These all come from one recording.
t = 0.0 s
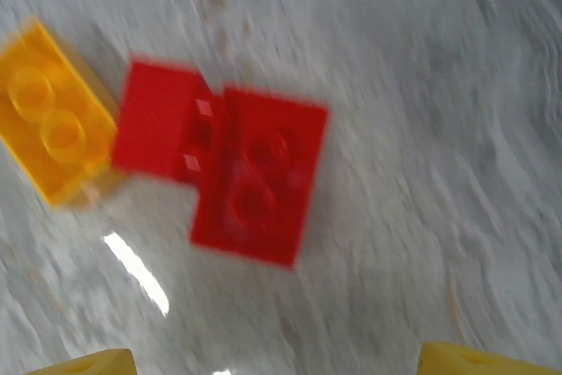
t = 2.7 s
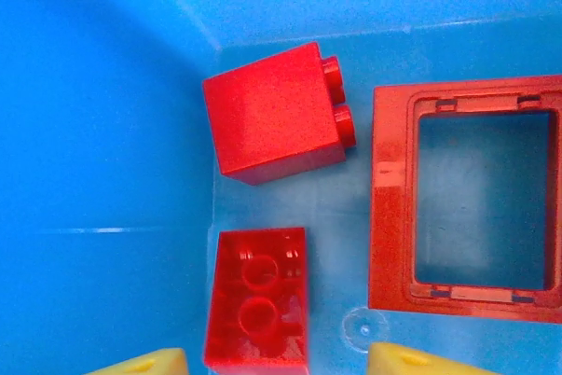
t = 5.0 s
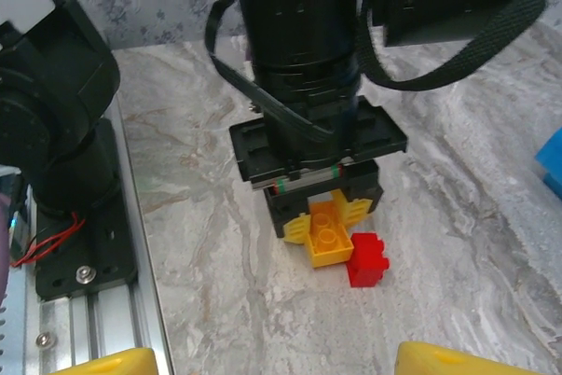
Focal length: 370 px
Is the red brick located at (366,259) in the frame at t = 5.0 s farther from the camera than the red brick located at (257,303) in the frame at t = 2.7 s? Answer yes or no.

yes

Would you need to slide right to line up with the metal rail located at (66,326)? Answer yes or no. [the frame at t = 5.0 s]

no

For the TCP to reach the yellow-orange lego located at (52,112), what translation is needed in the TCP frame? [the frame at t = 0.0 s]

68 millimetres to the left, then 56 millimetres up, then 44 millimetres forward

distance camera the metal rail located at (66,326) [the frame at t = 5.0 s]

254 millimetres

